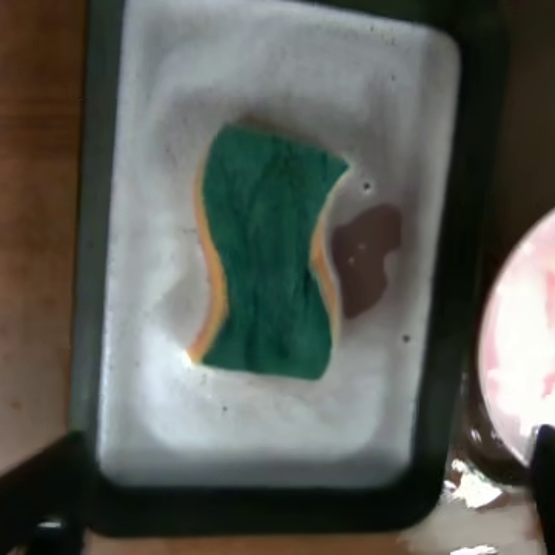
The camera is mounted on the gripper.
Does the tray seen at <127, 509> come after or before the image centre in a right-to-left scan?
After.

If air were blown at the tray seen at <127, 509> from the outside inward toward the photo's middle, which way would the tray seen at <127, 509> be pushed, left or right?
Right.

